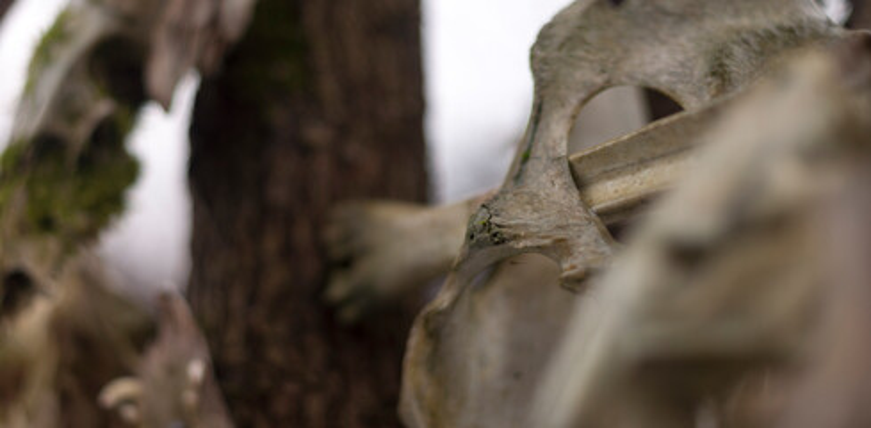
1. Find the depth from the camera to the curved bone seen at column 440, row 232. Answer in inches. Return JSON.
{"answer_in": 20.2}
